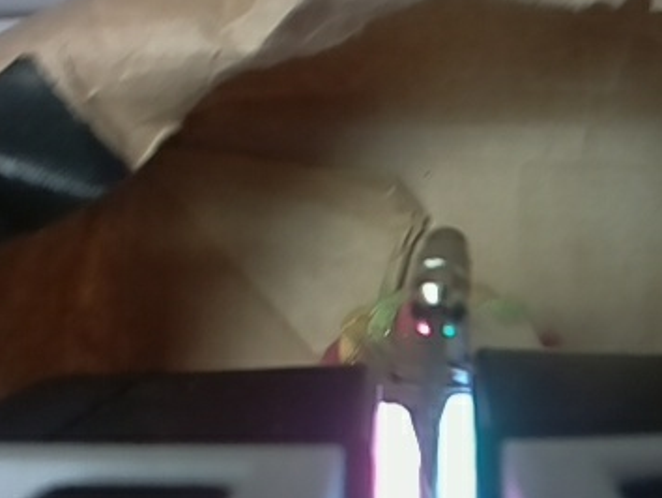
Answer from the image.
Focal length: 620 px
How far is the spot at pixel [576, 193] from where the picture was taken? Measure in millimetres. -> Maybe 174 millimetres.
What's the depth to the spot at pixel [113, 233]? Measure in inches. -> Looks like 7.9 inches.
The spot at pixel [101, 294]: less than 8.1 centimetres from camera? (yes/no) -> no
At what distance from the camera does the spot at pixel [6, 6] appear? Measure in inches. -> About 7.5 inches from the camera.
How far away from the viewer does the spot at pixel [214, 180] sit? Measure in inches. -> I'd estimate 7.7 inches.
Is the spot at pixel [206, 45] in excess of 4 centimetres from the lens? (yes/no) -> yes
